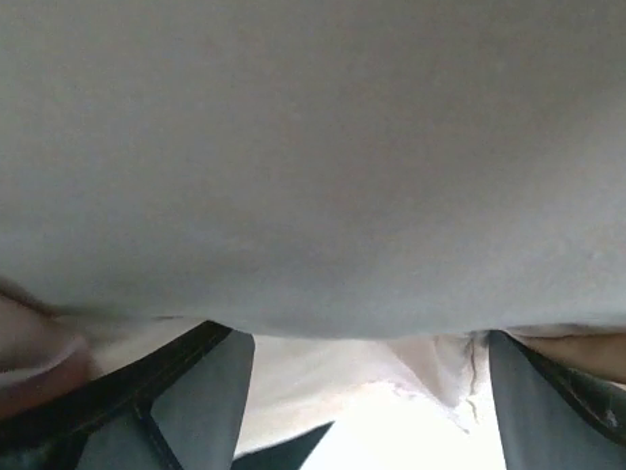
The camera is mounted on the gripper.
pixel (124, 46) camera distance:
68 mm
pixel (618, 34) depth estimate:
60 mm
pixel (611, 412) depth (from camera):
78 mm
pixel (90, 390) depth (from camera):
97 mm
